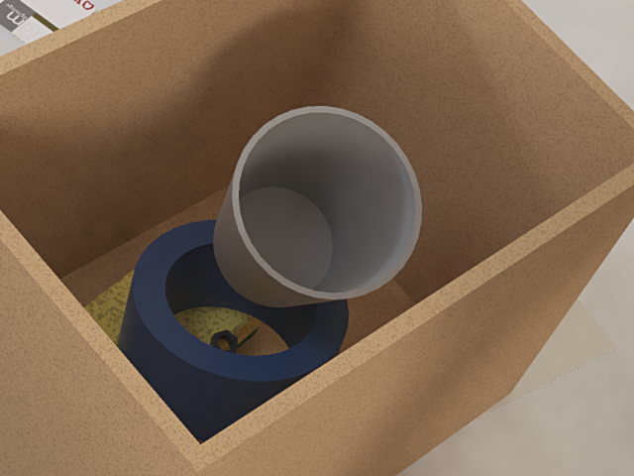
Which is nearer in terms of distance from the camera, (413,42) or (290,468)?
(290,468)

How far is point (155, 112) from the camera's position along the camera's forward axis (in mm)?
926

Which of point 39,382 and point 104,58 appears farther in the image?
point 104,58

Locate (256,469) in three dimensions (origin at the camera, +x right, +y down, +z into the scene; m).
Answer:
(-0.025, 0.095, 0.767)

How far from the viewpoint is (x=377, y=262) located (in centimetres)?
87.9

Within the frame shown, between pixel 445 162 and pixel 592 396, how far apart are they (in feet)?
0.57

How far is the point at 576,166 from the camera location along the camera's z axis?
91.6 centimetres

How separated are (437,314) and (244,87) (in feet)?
0.80

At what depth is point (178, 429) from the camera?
715 mm

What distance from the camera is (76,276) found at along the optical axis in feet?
3.30

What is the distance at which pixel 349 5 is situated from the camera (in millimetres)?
989

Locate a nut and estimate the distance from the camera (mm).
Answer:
[226,337], 967 mm

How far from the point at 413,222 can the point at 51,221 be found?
19.2cm

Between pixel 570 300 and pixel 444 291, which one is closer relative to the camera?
pixel 444 291

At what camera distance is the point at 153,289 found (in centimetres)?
90.9

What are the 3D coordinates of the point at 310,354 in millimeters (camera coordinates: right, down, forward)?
(-3, 56, 902)

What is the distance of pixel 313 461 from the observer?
830 mm

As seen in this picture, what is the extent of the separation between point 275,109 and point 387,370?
0.27 m
